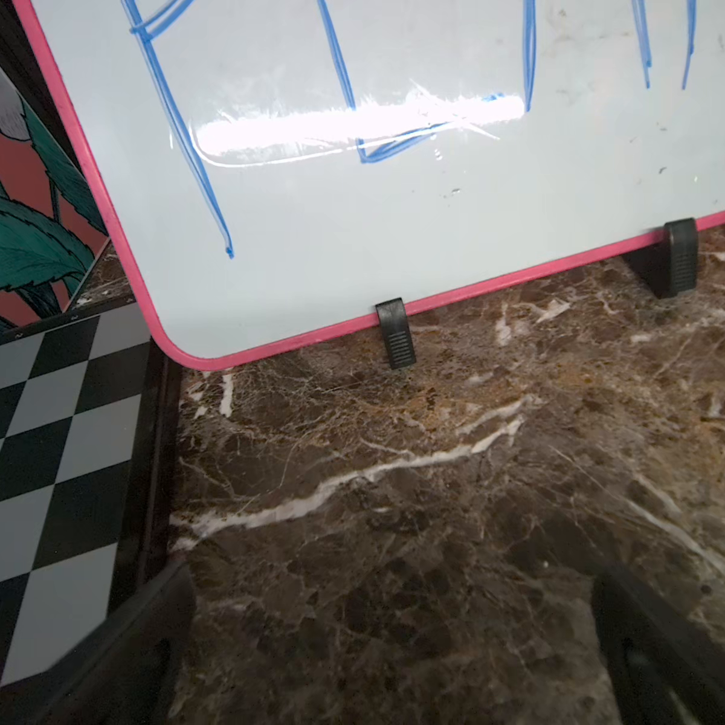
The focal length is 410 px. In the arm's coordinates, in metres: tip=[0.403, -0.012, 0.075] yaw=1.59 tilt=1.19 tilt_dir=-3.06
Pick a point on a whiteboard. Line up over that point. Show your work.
Whiteboard: at (330, 157)
Where the gripper would land: (417, 629)
Error right in the picture ≈ -0.022 m
Error up in the picture ≈ 0.151 m
Picture right, in the arm's axes = (cos(yaw), sin(yaw)) = (cos(1.59), sin(1.59)) = (-0.019, 1.000)
Picture up, in the arm's axes = (-sin(yaw), cos(yaw)) = (-1.000, -0.019)
Move = error right × picture right + error up × picture up = -0.022 × (-0.019, 1.000) + 0.151 × (-1.000, -0.019) = (-0.151, -0.025) m
New position = tip + move = (0.403, -0.012) + (-0.151, -0.025) = (0.252, -0.037) m
Distance to move = √((-0.151)² + (-0.025)²) = 0.153 m
Already lined up (within 0.02 m)? 0.153 ≥ 0.02, so no
